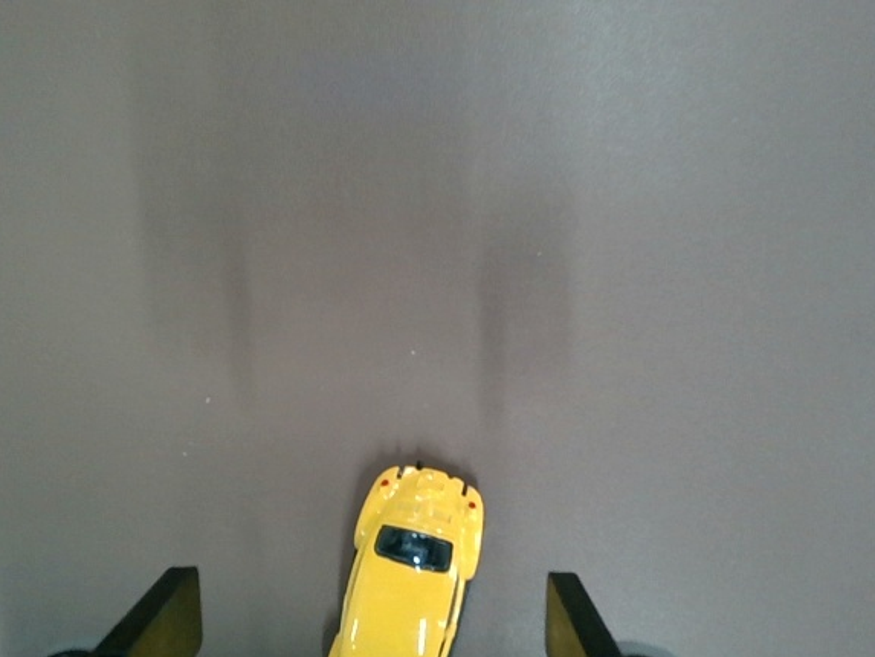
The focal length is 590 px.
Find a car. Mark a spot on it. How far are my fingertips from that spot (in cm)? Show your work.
Where the fingertips would meet: at (378, 584), depth: about 16.4 cm
Car: at (402, 601), depth: about 20.3 cm
Ahead = object depth - fingertip depth = 20.3 - 16.4 = 3.9 cm
Right of the fingertips: about 0.6 cm
Down from the fingertips: about 2.0 cm
Distance = sqrt(ahead^2 + right^2 + down^2) = sqrt(3.9^2 + 0.6^2 + 2.0^2) = 4.4 cm
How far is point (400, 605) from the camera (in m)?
0.20
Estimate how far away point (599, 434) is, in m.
0.22
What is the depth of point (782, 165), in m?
0.20
